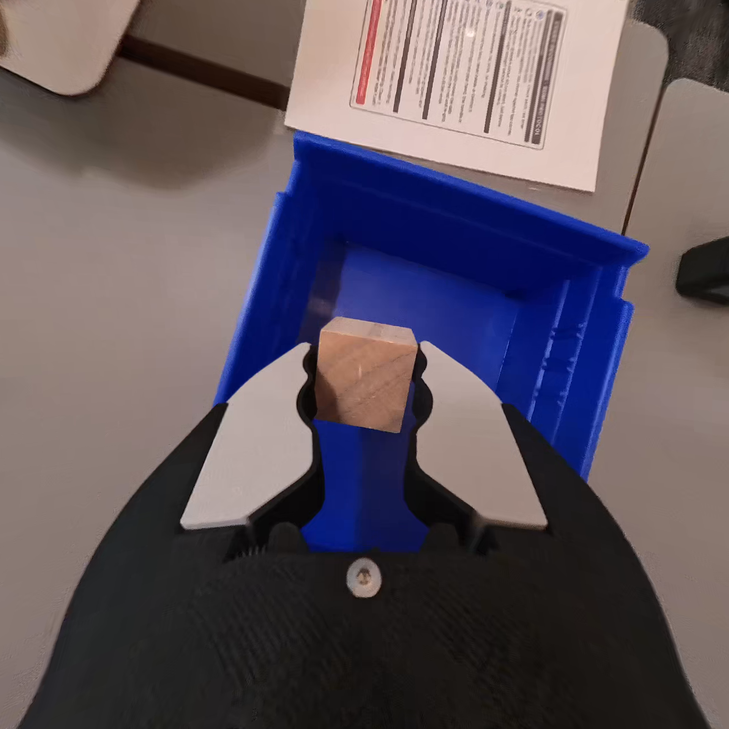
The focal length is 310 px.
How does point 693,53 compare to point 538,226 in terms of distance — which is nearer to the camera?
point 538,226

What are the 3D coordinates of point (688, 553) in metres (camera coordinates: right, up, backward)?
(0.332, -0.194, -0.314)

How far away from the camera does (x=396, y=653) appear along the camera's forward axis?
4.2 cm

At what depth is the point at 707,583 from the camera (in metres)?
0.32

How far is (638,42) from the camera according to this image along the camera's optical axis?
0.28m

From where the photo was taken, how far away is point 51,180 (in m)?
0.25

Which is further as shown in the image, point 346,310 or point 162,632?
point 346,310

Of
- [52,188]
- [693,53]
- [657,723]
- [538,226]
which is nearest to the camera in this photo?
[657,723]

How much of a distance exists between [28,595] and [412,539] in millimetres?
323

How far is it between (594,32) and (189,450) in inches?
17.90

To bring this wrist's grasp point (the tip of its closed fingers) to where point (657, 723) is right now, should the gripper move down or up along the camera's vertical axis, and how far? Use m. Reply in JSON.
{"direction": "down", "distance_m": 0.051}

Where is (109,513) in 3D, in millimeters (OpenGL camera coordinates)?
(-214, -125, -257)

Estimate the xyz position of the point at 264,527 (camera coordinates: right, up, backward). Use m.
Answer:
(-0.021, -0.034, -0.065)

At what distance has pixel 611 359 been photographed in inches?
6.98

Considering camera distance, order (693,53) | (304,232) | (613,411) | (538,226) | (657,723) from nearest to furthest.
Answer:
(657,723) < (538,226) < (304,232) < (613,411) < (693,53)

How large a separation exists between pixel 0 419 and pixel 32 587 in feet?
0.46

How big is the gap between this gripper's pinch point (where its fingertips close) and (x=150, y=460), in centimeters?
23.2

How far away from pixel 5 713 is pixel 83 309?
34.0 cm

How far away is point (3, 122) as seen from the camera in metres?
0.25

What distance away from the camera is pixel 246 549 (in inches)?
2.52

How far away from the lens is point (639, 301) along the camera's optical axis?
1.016 ft

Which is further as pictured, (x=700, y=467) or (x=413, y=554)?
(x=700, y=467)

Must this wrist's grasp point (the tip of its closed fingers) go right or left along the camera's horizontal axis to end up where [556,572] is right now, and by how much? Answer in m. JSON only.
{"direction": "right", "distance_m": 0.034}

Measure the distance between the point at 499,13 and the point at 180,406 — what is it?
0.44 meters

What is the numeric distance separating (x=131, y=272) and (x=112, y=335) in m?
0.06

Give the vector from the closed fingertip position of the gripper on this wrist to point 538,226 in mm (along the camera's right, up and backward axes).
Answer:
(104, 75, -38)

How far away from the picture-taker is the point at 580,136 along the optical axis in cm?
27.7
